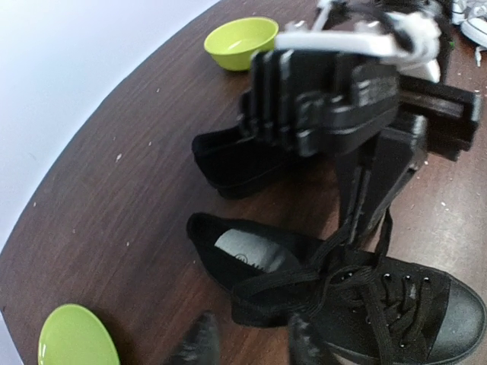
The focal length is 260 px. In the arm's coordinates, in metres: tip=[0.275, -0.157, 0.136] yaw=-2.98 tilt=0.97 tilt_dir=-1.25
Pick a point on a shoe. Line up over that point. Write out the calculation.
Shoe: at (239, 165)
Spot straight below the gripper: (286, 324)
Gap right in the image ~ -0.029 m
Gap up in the image ~ 0.131 m
Image right, in the arm's axes = (cos(yaw), sin(yaw)) = (cos(-2.98), sin(-2.98)) = (-0.987, -0.161)
Image up, in the arm's axes = (-sin(yaw), cos(yaw)) = (0.161, -0.987)
Move = gap right * image right + gap up * image up = -0.029 * (-0.987, -0.161) + 0.131 * (0.161, -0.987) = (0.050, -0.125) m
Target = tip + move = (0.275, -0.157) + (0.050, -0.125) = (0.325, -0.282) m
Distance to move = sqrt(0.050**2 + (-0.125)**2) = 0.135 m
Lined up before the move (within 0.02 m)? 0.135 >= 0.02, so no
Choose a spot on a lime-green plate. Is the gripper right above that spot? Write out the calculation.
Lime-green plate: at (74, 338)
Spot straight below the gripper: (286, 324)
Gap right in the image ~ -0.244 m
Gap up in the image ~ -0.044 m
Image right, in the arm's axes = (cos(yaw), sin(yaw)) = (cos(-2.98), sin(-2.98)) = (-0.987, -0.161)
Image up, in the arm's axes = (-sin(yaw), cos(yaw)) = (0.161, -0.987)
Move = gap right * image right + gap up * image up = -0.244 * (-0.987, -0.161) + (-0.044) * (0.161, -0.987) = (0.234, 0.083) m
Target = tip + move = (0.275, -0.157) + (0.234, 0.083) = (0.509, -0.074) m
Distance to move = sqrt(0.234**2 + 0.083**2) = 0.248 m
Lined up (within 0.02 m)? 0.248 >= 0.02, so no
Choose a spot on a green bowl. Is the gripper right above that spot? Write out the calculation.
Green bowl: at (232, 43)
Spot straight below the gripper: (286, 324)
Gap right in the image ~ -0.054 m
Gap up in the image ~ 0.393 m
Image right, in the arm's axes = (cos(yaw), sin(yaw)) = (cos(-2.98), sin(-2.98)) = (-0.987, -0.161)
Image up, in the arm's axes = (-sin(yaw), cos(yaw)) = (0.161, -0.987)
Move = gap right * image right + gap up * image up = -0.054 * (-0.987, -0.161) + 0.393 * (0.161, -0.987) = (0.117, -0.379) m
Target = tip + move = (0.275, -0.157) + (0.117, -0.379) = (0.392, -0.536) m
Distance to move = sqrt(0.117**2 + (-0.379)**2) = 0.397 m
Lined up (within 0.02 m)? 0.397 >= 0.02, so no
